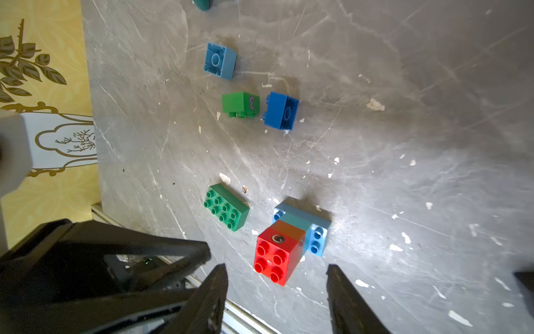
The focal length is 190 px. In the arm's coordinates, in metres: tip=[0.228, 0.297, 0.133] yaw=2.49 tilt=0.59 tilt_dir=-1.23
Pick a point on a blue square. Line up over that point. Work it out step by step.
Blue square: at (219, 61)
Spot straight below the gripper: (332, 201)
Gap right in the picture: about -0.133 m
Gap up in the picture: about 0.148 m
Picture right, in the arm's axes = (cos(yaw), sin(yaw)) = (cos(2.49), sin(2.49)) = (-0.795, 0.606)
Picture up, in the arm's axes = (-sin(yaw), cos(yaw)) = (-0.606, -0.795)
Move = gap right * picture right + gap up * picture up = -0.133 * (-0.795, 0.606) + 0.148 * (-0.606, -0.795) = (0.016, -0.198) m
Goal = tip + move = (0.228, 0.297) + (0.016, -0.198) = (0.244, 0.099) m
Length of the move = sqrt(0.016^2 + (-0.198)^2) = 0.199 m
Lined up before moving (within 0.02 m)? 0.199 >= 0.02, so no
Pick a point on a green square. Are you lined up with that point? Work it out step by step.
Green square: at (223, 204)
Spot straight below the gripper: (332, 201)
Gap right in the picture: about -0.140 m
Gap up in the picture: about -0.021 m
Picture right, in the arm's axes = (cos(yaw), sin(yaw)) = (cos(2.49), sin(2.49)) = (-0.795, 0.606)
Picture up, in the arm's axes = (-sin(yaw), cos(yaw)) = (-0.606, -0.795)
Move = gap right * picture right + gap up * picture up = -0.140 * (-0.795, 0.606) + (-0.021) * (-0.606, -0.795) = (0.124, -0.068) m
Goal = tip + move = (0.228, 0.297) + (0.124, -0.068) = (0.352, 0.229) m
Length of the move = sqrt(0.124^2 + (-0.068)^2) = 0.141 m
Lined up (within 0.02 m)? 0.141 >= 0.02, so no
